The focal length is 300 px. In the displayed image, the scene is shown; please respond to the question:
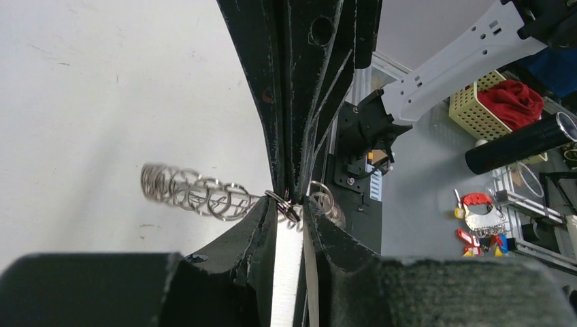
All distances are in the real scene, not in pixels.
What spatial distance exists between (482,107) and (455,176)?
0.605 feet

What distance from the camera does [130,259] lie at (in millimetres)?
34

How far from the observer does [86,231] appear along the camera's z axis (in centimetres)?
36.6

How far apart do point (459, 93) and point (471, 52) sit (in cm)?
49.5

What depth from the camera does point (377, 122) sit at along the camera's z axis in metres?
0.49

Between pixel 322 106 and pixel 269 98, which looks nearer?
pixel 269 98

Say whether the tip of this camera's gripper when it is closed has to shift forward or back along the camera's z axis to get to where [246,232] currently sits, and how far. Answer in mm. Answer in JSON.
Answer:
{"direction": "back", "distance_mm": 54}

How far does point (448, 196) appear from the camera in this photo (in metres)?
0.68

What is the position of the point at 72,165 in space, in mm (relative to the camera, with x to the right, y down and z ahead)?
(-290, -1, 385)

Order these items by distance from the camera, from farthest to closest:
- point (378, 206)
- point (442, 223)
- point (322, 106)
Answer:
point (442, 223), point (378, 206), point (322, 106)

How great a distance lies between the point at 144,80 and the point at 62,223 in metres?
0.24

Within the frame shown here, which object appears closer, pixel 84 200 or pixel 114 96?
pixel 84 200

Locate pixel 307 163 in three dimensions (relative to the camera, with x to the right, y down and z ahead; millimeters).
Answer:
(8, -1, 151)

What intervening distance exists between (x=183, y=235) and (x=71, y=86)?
268 mm

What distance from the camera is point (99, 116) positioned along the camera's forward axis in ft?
1.38

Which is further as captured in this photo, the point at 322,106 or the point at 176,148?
the point at 176,148

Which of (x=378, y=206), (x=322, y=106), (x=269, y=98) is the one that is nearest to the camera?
(x=269, y=98)

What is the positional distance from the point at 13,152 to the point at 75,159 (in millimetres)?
63

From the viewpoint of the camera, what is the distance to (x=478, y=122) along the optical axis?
765 mm

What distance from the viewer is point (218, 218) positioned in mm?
429

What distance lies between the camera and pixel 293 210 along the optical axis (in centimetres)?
15.6

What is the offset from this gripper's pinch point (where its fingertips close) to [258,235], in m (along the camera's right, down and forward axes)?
(-0.009, 0.004, -0.056)

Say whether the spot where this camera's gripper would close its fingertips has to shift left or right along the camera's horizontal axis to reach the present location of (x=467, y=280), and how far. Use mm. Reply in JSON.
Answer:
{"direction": "right", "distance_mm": 21}

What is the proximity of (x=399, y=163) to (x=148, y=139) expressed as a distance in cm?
50.1

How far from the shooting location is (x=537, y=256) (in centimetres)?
71.9

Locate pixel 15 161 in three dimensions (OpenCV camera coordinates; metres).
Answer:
(-0.343, -0.005, 0.361)

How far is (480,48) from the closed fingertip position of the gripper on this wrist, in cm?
33.4
